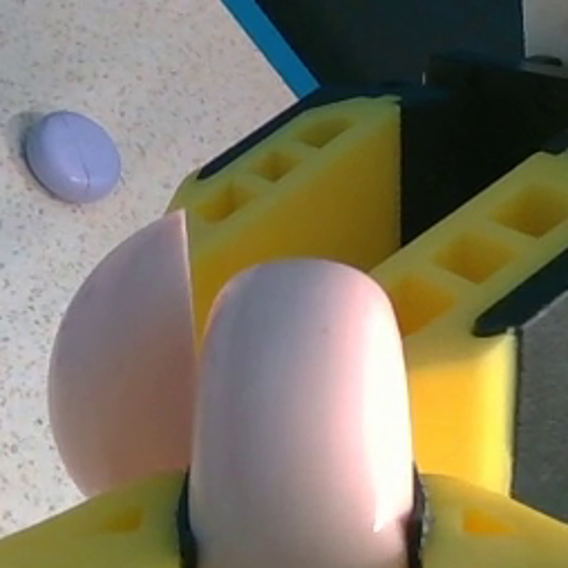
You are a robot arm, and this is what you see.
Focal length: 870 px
Q: Width across the lilac round case near 72,153, please. Answer in a sentence.
A: The width of the lilac round case near 72,153 is 0.048 m.
Q: From where this photo was taken, how far away is the lilac round case near 72,153? Answer in a sentence.
A: In camera coordinates, the lilac round case near 72,153 has a depth of 0.423 m.
Q: For this image, determine the depth of the pale pink charging case near 296,504. Answer in a sentence.
A: The distance between the camera and the pale pink charging case near 296,504 comes out to 0.070 m.
